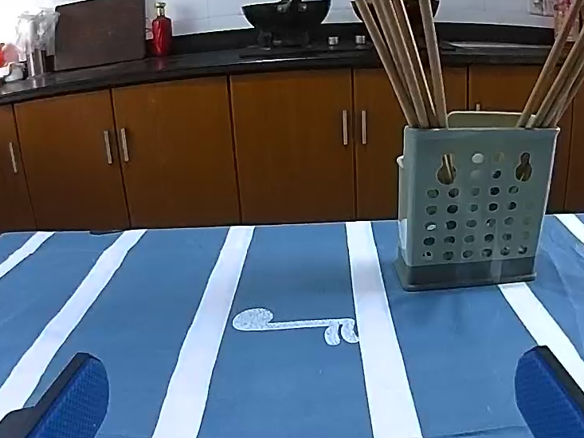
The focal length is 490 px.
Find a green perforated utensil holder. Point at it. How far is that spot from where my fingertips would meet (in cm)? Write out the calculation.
Where the fingertips would meet: at (311, 340), depth ≈ 13.1 cm
Green perforated utensil holder: at (475, 179), depth ≈ 38.9 cm
Forward = object depth - fingertip depth = 38.9 - 13.1 = 25.8 cm
Right of the fingertips ≈ 13.4 cm
Down from the fingertips ≈ -6.2 cm
Straight-line distance = √(forward² + right² + down²) = √(25.8² + 13.4² + (-6.2)²) = 29.7 cm
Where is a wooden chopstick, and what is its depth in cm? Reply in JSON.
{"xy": [546, 81], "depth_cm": 35.5}
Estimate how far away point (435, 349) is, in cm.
34.4
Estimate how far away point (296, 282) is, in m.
0.449
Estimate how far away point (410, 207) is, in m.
0.400
